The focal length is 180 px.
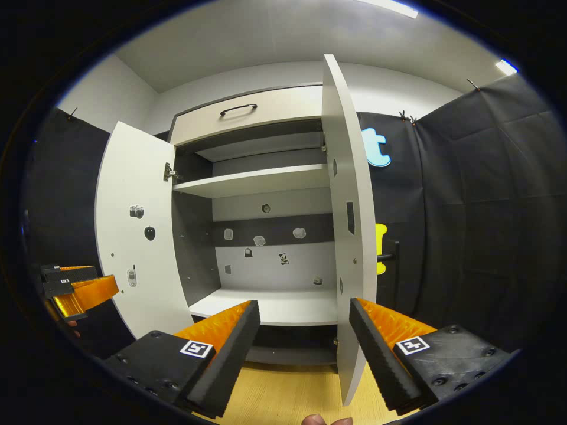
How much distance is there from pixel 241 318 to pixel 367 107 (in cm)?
108.6

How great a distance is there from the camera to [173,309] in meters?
0.34

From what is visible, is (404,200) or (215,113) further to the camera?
(404,200)

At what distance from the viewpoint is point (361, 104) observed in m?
0.72

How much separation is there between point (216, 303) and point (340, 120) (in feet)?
2.07

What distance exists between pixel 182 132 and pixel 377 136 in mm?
830

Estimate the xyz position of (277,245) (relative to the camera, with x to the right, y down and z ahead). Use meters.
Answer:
(-0.022, 0.137, 0.659)

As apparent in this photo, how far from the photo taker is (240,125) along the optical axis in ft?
1.29

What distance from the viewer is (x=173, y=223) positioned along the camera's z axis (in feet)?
1.46

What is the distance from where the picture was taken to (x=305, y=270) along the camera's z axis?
640 mm

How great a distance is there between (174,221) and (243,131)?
0.35 meters

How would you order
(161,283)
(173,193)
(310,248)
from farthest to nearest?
(310,248) > (173,193) > (161,283)

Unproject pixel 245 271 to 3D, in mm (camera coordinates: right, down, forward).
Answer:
(-158, 263, 673)

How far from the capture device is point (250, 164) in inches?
26.07

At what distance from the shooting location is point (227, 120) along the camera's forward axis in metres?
0.40

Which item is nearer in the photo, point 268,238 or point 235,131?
point 235,131

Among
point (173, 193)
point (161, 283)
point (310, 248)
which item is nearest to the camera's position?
point (161, 283)

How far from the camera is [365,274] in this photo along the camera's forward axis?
152 millimetres

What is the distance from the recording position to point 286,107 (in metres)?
0.38

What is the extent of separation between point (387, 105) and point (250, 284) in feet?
4.22

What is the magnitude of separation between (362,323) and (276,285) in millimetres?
620

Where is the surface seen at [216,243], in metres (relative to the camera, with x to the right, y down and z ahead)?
(-0.280, 0.139, 0.692)
